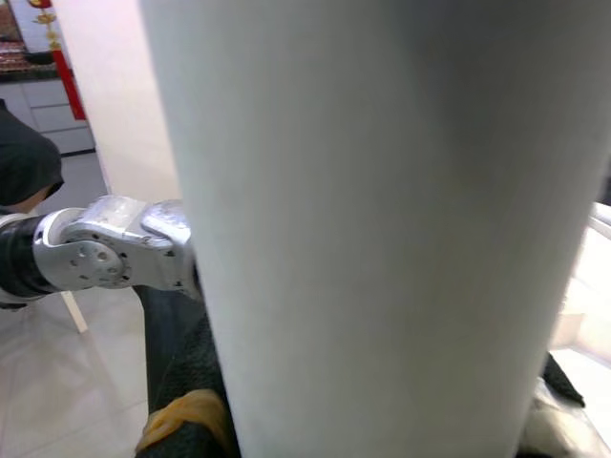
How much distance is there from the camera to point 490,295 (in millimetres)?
46

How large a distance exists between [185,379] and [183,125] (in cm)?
4.3

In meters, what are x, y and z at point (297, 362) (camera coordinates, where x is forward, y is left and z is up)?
(0.052, 0.001, -0.019)

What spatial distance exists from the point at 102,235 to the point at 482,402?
226mm

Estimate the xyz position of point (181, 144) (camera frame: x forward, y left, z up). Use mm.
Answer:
(47, 15, 9)

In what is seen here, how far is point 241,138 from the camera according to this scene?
42 millimetres

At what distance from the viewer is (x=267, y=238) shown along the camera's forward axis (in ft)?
0.148

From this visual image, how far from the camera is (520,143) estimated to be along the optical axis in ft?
0.127

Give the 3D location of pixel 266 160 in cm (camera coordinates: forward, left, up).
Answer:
(4.1, 0.4, 0.6)

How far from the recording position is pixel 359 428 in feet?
0.182

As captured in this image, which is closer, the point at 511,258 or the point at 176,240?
the point at 511,258

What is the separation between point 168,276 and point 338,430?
19.3 centimetres

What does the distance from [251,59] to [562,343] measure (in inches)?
12.76

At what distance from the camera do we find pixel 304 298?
0.153ft

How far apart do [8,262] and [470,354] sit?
0.298 m

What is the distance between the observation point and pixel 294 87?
0.037 metres

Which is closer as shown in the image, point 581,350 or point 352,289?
point 352,289

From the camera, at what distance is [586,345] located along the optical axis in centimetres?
27.5

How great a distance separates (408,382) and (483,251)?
0.068 feet

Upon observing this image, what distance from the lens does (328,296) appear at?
4.6cm
